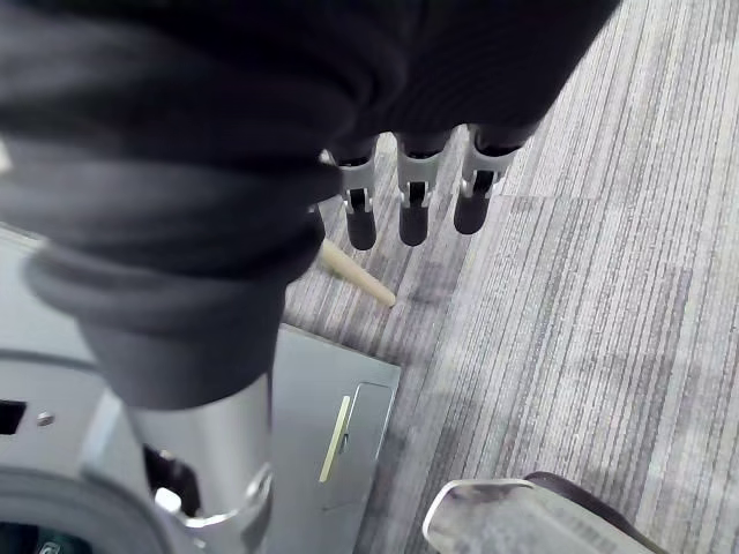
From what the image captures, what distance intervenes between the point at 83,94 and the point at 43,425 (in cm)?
19.9

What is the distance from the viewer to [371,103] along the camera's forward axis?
6.7cm

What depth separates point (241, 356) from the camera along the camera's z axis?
0.07 meters

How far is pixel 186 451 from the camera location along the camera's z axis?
0.07m

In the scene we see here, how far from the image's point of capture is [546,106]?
0.09 metres

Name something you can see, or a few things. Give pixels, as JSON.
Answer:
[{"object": "floor", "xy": [601, 278]}]

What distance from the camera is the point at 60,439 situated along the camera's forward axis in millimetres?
181

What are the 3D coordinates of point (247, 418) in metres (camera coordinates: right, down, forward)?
(-0.022, 0.026, 0.076)

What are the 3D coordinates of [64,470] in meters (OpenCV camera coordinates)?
(-0.145, 0.089, 0.183)

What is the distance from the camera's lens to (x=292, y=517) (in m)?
0.34

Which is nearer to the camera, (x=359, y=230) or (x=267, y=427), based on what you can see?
(x=267, y=427)

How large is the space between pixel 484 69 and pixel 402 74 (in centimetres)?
1.8

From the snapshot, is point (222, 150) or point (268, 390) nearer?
point (222, 150)

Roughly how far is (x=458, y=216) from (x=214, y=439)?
13.6cm

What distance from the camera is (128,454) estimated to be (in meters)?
0.21

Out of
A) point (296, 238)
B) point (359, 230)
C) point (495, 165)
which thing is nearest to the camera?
point (296, 238)

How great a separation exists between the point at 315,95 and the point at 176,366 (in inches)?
1.89

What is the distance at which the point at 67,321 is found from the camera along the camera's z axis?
0.18 m
